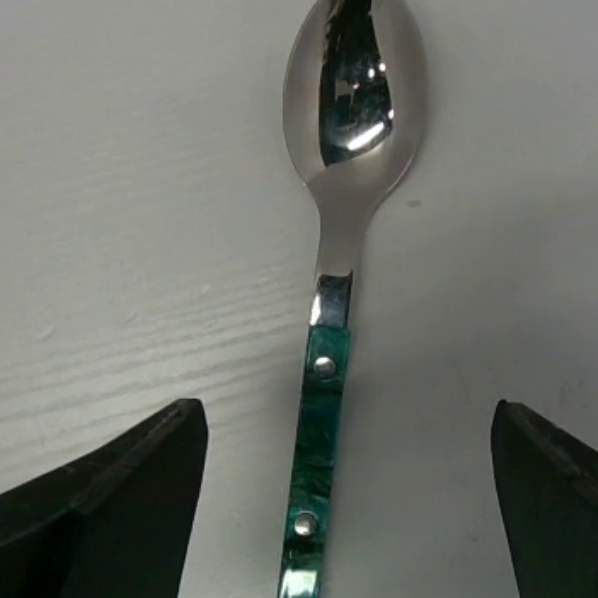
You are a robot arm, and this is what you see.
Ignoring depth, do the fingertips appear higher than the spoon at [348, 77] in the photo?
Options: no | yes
no
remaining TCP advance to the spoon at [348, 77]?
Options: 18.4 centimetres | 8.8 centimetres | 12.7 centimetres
8.8 centimetres
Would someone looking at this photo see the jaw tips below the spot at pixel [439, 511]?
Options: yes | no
no
